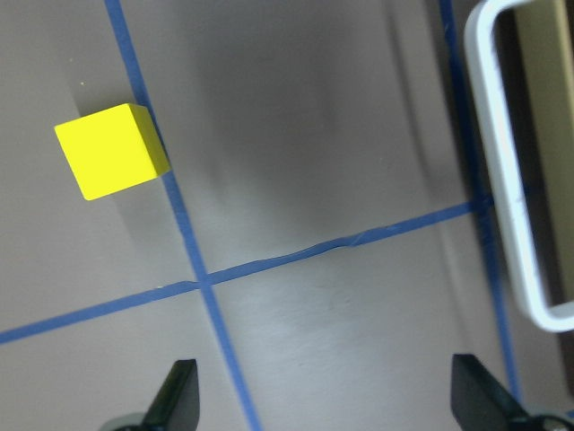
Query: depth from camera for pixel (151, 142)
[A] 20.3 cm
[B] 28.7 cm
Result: [B]
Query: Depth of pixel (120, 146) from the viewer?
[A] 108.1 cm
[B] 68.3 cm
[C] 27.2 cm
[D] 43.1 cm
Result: [C]
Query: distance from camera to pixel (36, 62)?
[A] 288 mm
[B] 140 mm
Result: [A]
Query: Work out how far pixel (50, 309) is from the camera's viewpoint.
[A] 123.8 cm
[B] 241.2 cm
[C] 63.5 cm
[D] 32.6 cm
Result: [D]
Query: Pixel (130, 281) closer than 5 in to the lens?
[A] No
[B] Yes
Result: [A]
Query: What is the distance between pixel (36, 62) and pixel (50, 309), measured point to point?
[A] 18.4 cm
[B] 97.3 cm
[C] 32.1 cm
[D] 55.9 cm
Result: [A]
